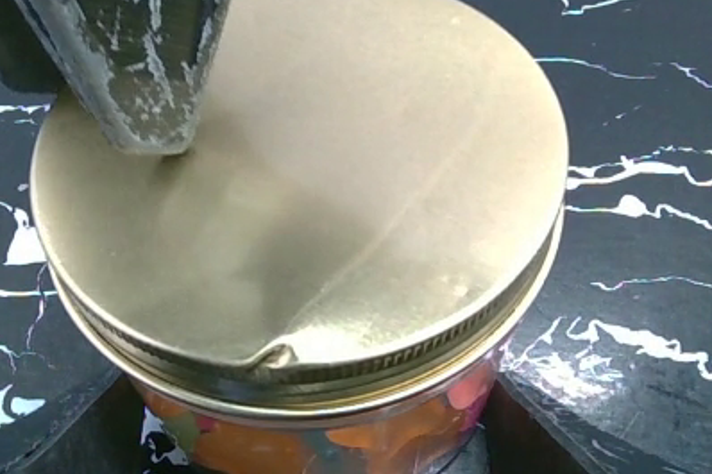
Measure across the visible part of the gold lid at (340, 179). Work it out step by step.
Physical size ≈ 8.0 cm
Endpoints: (91, 339), (530, 58)
Size in the image = √((530 − 91)² + (339 − 58)²) = 521 px
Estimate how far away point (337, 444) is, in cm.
10.5
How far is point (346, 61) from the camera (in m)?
0.113
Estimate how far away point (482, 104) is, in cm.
10.6
